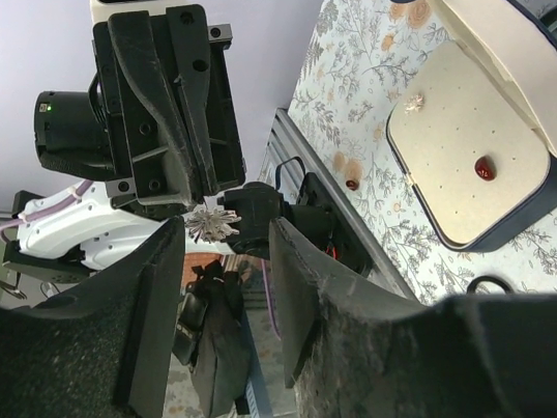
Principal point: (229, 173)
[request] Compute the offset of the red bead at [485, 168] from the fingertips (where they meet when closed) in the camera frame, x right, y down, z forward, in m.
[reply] (0.182, -0.022, 0.135)
